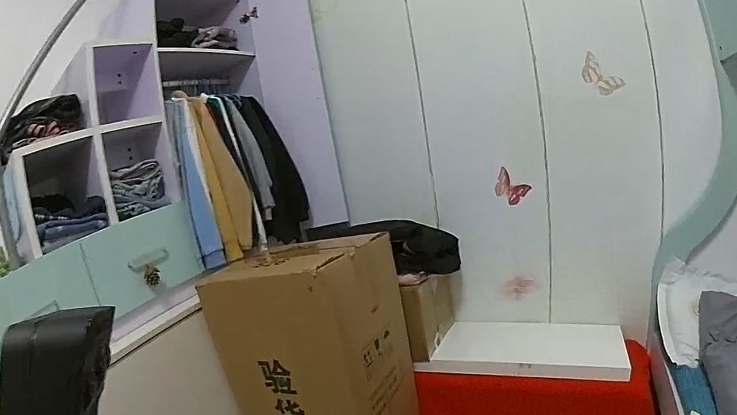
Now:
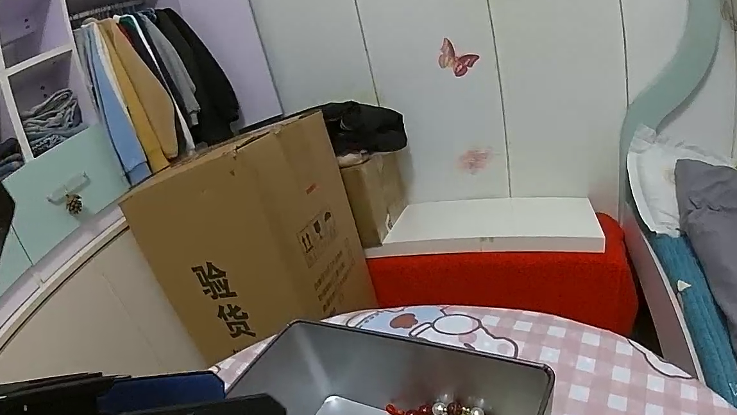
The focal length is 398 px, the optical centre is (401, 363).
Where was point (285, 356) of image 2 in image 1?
out of view
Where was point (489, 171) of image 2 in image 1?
[532, 298]
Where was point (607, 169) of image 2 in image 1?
[639, 299]
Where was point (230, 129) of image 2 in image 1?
[300, 228]
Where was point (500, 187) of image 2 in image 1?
[541, 313]
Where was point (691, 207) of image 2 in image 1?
[710, 340]
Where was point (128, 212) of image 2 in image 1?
[203, 296]
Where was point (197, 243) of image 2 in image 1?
[267, 341]
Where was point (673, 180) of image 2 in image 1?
[696, 313]
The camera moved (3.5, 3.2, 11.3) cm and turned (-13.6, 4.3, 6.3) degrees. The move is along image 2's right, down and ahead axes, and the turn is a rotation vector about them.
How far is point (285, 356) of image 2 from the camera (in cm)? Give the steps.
In image 1: out of view, so can't triangulate
Depth by eye ≈ 21.4 cm
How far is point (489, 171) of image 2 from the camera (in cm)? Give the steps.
In image 1: (532, 298)
Lens distortion: too large to triangulate
Depth by eye ≈ 116.3 cm
